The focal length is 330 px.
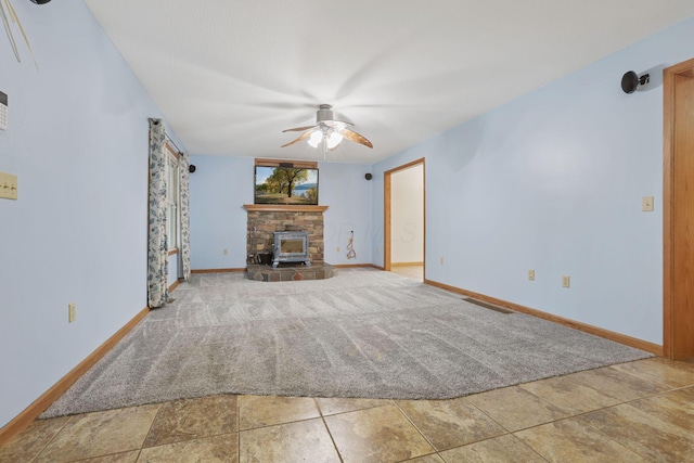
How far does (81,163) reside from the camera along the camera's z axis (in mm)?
2037

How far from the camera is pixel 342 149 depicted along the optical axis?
5.98m

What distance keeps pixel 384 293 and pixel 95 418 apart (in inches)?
135

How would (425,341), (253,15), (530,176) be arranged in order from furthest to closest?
(530,176) > (425,341) > (253,15)

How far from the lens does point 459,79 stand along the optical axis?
123 inches

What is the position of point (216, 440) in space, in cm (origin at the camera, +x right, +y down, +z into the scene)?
(-56, 90, 141)

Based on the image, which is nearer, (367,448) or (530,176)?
(367,448)

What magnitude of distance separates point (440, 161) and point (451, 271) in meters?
1.65

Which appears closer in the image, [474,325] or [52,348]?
[52,348]

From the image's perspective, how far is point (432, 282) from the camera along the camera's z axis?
201 inches

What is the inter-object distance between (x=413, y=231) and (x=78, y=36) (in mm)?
6768

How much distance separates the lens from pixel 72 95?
192 cm

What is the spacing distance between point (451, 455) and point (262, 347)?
1.57 meters

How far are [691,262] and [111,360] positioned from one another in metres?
4.09

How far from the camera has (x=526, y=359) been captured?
227 centimetres

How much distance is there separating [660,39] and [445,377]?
9.35 ft

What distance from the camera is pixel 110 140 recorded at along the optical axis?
2486mm

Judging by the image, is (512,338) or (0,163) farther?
(512,338)

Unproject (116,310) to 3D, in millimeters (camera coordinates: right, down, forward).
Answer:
(-1831, 629, 2615)

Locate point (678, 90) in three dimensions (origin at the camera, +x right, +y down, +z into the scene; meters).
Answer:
(2.33, -0.99, 2.31)

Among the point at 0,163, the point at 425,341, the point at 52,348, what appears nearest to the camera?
the point at 0,163

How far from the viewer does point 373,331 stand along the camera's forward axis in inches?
113

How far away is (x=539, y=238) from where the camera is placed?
3.34 m
